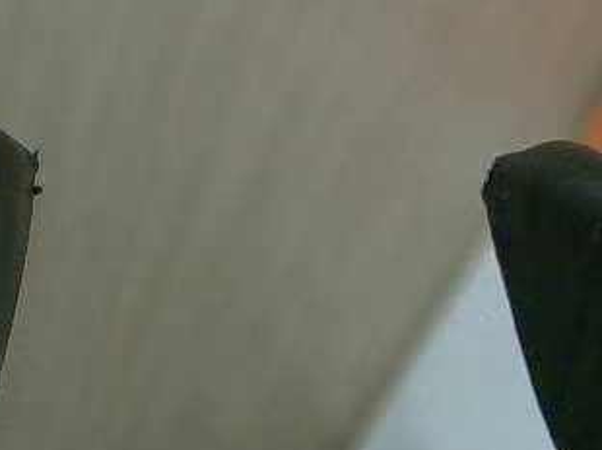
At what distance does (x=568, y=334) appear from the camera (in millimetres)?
87

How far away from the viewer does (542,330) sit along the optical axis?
0.093 m

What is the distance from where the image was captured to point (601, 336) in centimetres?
8.0

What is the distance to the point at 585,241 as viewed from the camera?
0.080 m

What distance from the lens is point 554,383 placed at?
0.092 m

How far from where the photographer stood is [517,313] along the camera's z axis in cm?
10.0
